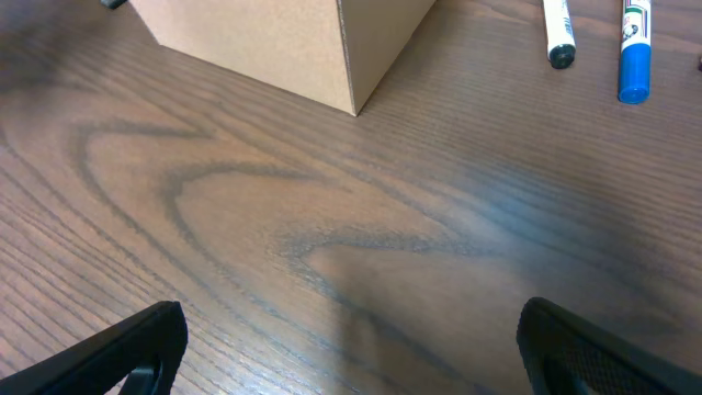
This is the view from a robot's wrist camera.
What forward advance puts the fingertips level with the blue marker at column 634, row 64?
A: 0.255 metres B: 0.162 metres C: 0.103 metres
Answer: B
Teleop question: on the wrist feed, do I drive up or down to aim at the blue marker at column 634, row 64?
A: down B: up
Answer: B
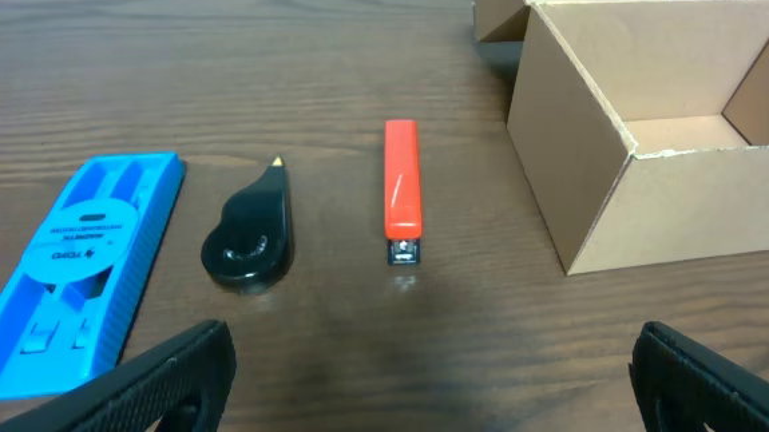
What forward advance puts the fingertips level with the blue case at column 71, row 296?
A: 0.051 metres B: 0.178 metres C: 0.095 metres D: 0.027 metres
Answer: C
